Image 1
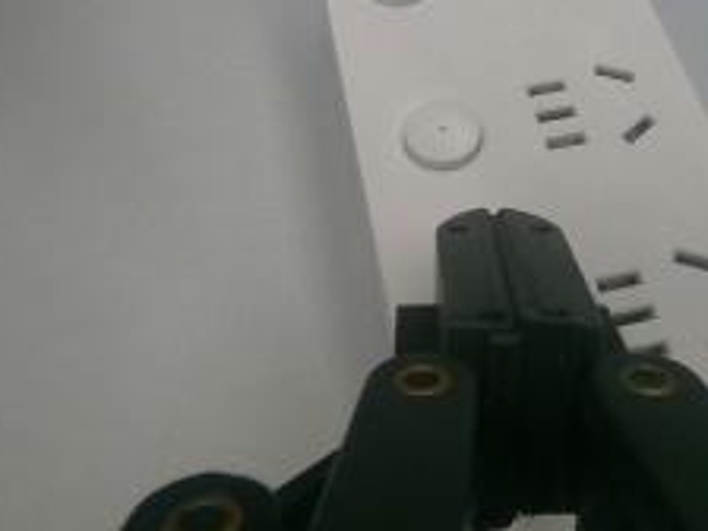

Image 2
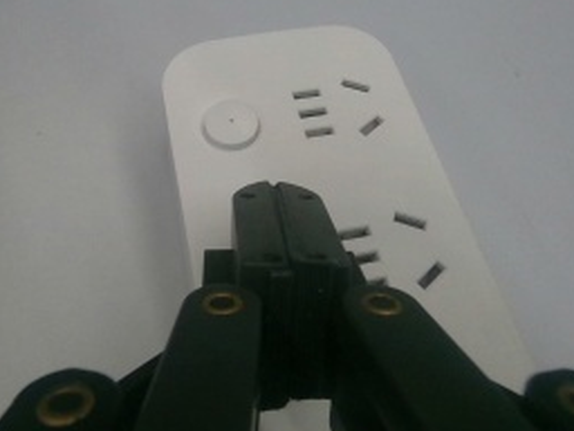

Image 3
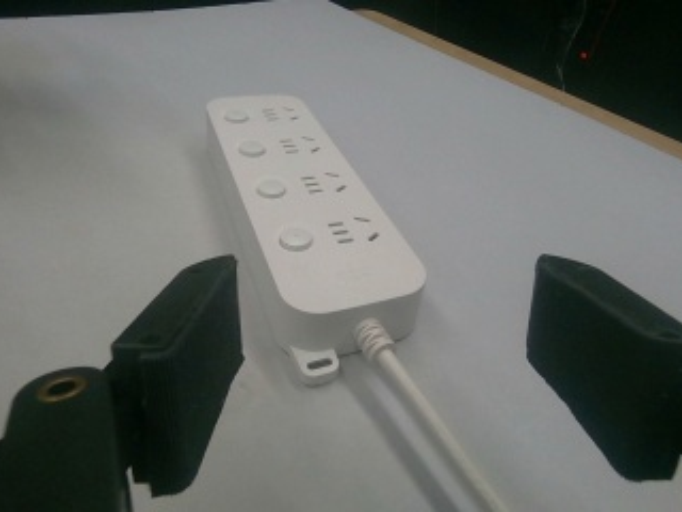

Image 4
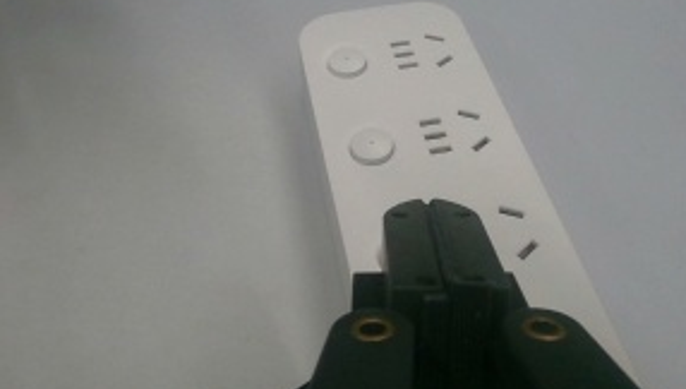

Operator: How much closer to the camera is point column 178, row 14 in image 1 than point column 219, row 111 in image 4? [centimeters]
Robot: 4.2
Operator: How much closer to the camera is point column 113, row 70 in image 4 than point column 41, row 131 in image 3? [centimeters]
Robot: 6.5
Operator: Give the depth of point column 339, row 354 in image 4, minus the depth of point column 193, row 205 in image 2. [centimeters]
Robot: -5.3
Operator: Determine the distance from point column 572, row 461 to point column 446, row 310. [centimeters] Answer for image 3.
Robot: 8.5
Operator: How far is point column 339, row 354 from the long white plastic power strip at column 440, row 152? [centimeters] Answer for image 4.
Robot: 12.1
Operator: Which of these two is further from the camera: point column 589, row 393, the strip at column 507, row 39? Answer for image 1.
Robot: strip at column 507, row 39
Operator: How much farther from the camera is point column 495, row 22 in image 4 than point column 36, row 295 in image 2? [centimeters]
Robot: 13.2
